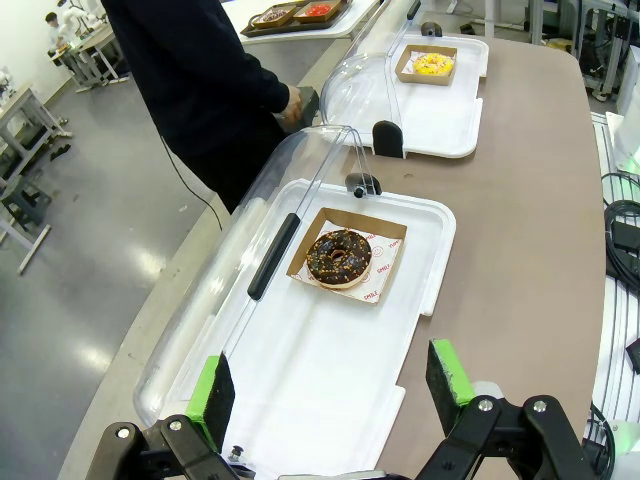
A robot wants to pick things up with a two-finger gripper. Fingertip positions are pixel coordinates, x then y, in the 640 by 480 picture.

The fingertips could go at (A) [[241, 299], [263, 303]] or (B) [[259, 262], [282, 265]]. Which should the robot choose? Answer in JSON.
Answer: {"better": "B", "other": "slips"}

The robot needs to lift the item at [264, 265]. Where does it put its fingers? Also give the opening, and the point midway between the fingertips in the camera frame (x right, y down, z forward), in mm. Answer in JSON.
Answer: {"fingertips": [[262, 242], [302, 243]], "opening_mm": 52, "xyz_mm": [-36, -2, 346]}

